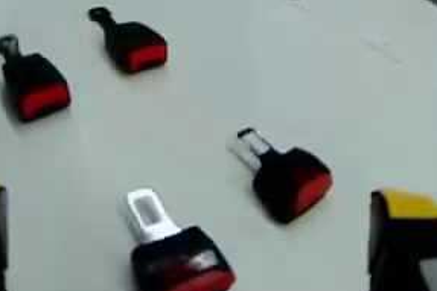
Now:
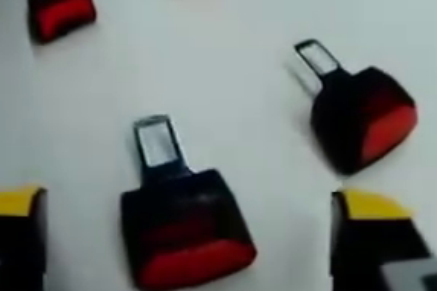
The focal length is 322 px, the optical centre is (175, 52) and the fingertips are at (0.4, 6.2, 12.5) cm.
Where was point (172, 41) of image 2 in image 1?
[139, 129]
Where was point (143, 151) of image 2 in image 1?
[137, 217]
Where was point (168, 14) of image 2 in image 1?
[129, 104]
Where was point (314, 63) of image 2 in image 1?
[253, 146]
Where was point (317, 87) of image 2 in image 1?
[256, 164]
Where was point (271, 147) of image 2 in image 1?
[227, 209]
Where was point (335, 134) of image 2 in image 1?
[273, 197]
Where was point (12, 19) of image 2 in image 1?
out of view
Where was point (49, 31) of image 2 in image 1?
[30, 112]
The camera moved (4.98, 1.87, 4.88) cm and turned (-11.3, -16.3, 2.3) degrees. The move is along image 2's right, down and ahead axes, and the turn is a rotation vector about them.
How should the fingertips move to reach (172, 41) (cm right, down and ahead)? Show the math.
Same point in image 1: (139, 129)
Lens distortion: small
Corrected for the turn = (139, 129) rotated by (11.3, 16.3, -2.3) degrees = (233, 64)
Parallax in x = 233 - 172 = 61 px
Pixels from centre = 233 - 175 = 58 px
Depth = (focal length * move right - pixels from centre * move ahead) / parallax = (322 * 4.98 - 58 * 4.88) / 61 = (1603.56 - 283.04) / 61 = 1320.52 / 61 = 21.6 cm
Right of the camera = (x - centre x) * depth / focal length = (172 - 175) * 21.6 / 322 = -0.2 cm
Down from the camera = (y - centre y) * depth / focal length = (41 - 52) * 21.6 / 322 = -0.7 cm
From the fingertips = (right, down, depth) - fingertips = (-0.2, -0.7, 21.6) - (0.4, 6.2, 12.5) = (-0.6, -6.9, 9.1) cm
Would closing now pinch that exact spot? no
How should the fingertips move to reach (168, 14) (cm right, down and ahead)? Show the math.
Same point in image 1: (129, 104)
Lens distortion: small
Corrected for the turn = (129, 104) rotated by (11.3, 16.3, -2.3) degrees = (222, 40)
Parallax in x = 222 - 168 = 54 px
Pixels from centre = 222 - 175 = 47 px
Depth = (focal length * move right - pixels from centre * move ahead) / parallax = (322 * 4.98 - 47 * 4.88) / 54 = (1603.56 - 229.36) / 54 = 1374.2 / 54 = 25.4 cm
Right of the camera = (x - centre x) * depth / focal length = (168 - 175) * 25.4 / 322 = -0.6 cm
Down from the camera = (y - centre y) * depth / focal length = (14 - 52) * 25.4 / 322 = -3.0 cm
From the fingertips = (right, down, depth) - fingertips = (-0.6, -3.0, 25.4) - (0.4, 6.2, 12.5) = (-1.0, -9.2, 12.9) cm
Would closing now pinch that exact spot? no
